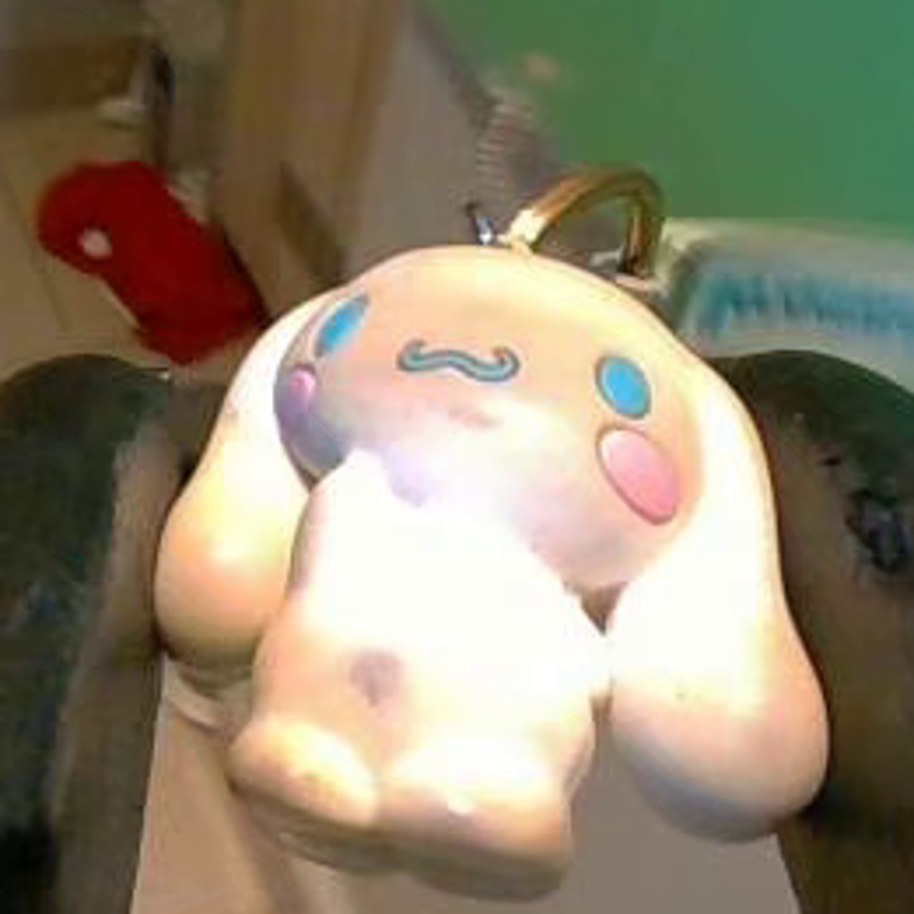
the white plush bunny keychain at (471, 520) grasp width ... 0.034 m
